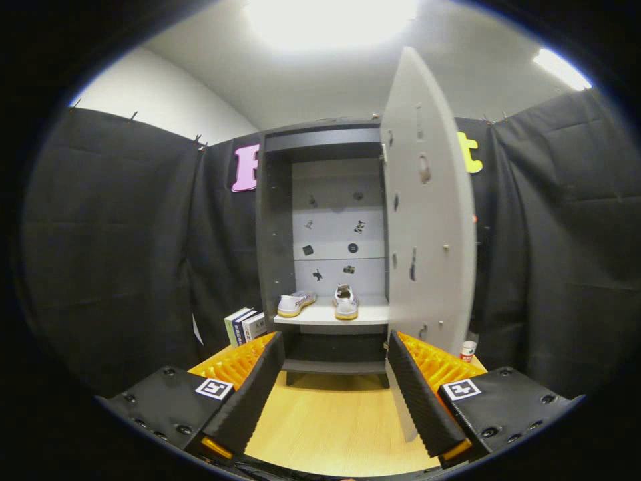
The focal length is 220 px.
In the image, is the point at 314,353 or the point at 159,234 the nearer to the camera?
the point at 314,353

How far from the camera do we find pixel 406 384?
88 millimetres

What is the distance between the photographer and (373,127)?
0.485 meters

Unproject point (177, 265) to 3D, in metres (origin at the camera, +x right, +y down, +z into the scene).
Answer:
(-0.739, 0.136, 0.949)

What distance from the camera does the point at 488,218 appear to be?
760mm

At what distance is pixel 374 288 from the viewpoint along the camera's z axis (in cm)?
79.6

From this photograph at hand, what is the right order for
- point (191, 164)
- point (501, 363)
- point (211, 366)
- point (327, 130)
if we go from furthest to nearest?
point (191, 164)
point (501, 363)
point (327, 130)
point (211, 366)

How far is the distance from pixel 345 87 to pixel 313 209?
135.9 centimetres

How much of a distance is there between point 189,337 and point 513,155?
189.7 centimetres

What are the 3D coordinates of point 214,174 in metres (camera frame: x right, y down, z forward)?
(-0.579, -0.408, 1.041)

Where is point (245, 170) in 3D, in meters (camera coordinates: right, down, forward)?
(-0.389, -0.407, 1.023)

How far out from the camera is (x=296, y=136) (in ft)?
1.669

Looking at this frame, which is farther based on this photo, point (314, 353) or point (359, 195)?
point (359, 195)

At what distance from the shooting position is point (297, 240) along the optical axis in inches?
33.49

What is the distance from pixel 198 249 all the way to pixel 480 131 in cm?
158.7

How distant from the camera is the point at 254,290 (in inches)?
38.88

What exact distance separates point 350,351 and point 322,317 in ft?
0.711

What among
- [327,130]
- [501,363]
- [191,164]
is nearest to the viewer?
[327,130]

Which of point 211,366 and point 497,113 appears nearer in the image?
point 211,366

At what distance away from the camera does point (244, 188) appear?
3.339 feet

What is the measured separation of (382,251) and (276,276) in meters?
0.404

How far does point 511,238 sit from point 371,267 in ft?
2.155

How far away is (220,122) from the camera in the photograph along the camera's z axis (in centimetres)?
138.4
